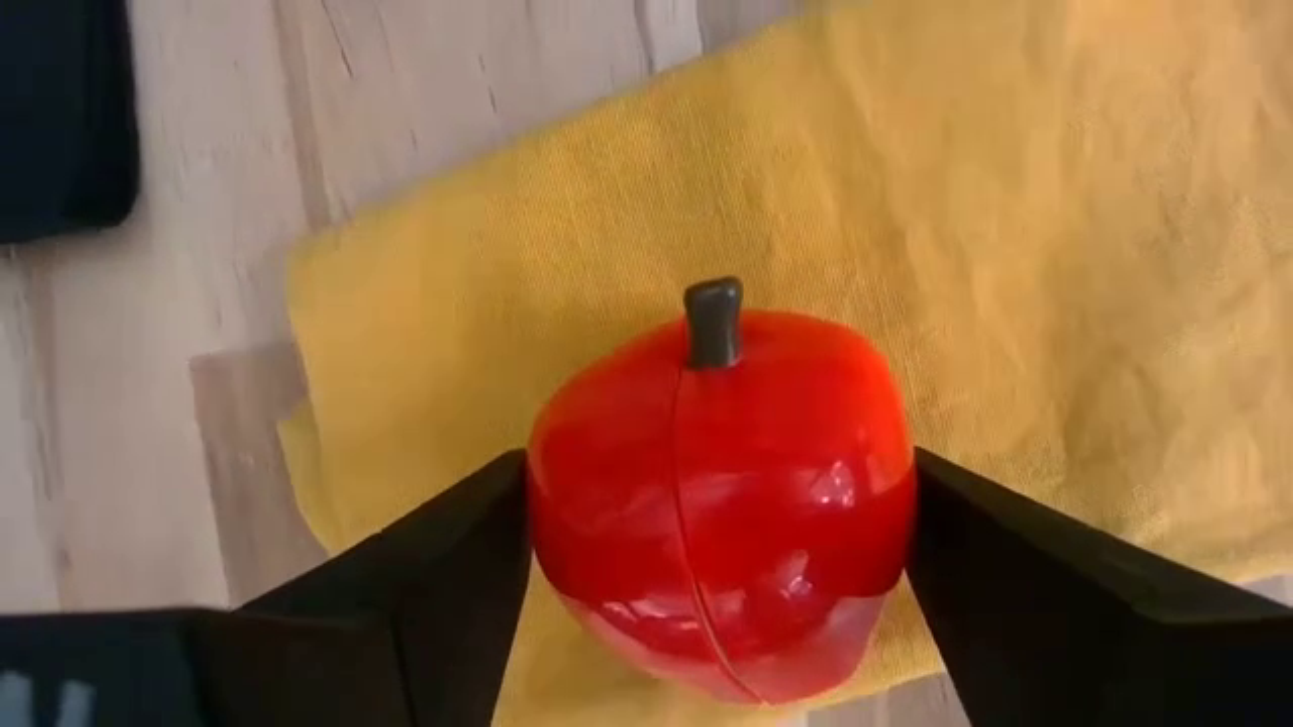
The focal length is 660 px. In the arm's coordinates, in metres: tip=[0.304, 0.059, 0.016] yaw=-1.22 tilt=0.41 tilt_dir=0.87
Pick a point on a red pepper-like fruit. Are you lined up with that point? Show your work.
Red pepper-like fruit: pixel (724, 475)
Going straight down, the gripper lands at: (723, 476)
Gap right in the picture ≈ 0.003 m
Gap up in the picture ≈ 0.005 m
Picture right, in the arm's axes = (cos(yaw), sin(yaw)) = (cos(-1.22), sin(-1.22)) = (0.344, -0.939)
Picture up, in the arm's axes = (-sin(yaw), cos(yaw)) = (0.939, 0.344)
Move = gap right · picture right + gap up · picture up = 0.003 · (0.344, -0.939) + 0.005 · (0.939, 0.344) = (0.006, -0.001) m
New position = tip + move = (0.304, 0.059) + (0.006, -0.001) = (0.310, 0.058) m
Length of the move = √(0.006² + (-0.001)²) = 0.006 m
Lined up (within 0.02 m)? 0.006 < 0.02, so yes
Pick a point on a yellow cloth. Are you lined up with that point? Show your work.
Yellow cloth: pixel (980, 174)
Going straight down, the gripper lands at: (723, 476)
Gap right in the picture ≈ 0.043 m
Gap up in the picture ≈ 0.051 m
Picture right, in the arm's axes = (cos(yaw), sin(yaw)) = (cos(-1.22), sin(-1.22)) = (0.344, -0.939)
Picture up, in the arm's axes = (-sin(yaw), cos(yaw)) = (0.939, 0.344)
Move = gap right · picture right + gap up · picture up = 0.043 · (0.344, -0.939) + 0.051 · (0.939, 0.344) = (0.063, -0.023) m
New position = tip + move = (0.304, 0.059) + (0.063, -0.023) = (0.367, 0.036) m
Length of the move = √(0.063² + (-0.023)²) = 0.067 m
Lined up (within 0.02 m)? 0.067 ≥ 0.02, so no
